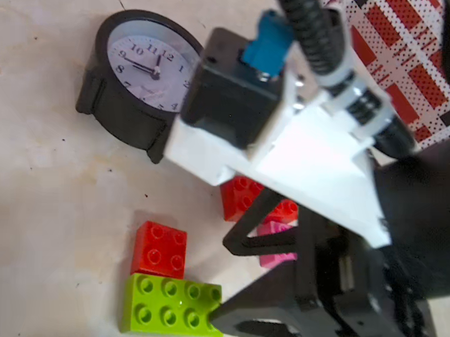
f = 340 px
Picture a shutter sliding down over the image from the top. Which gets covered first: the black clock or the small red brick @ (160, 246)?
the black clock
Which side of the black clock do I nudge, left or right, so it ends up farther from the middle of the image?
right
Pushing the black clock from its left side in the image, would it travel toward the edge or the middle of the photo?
the middle
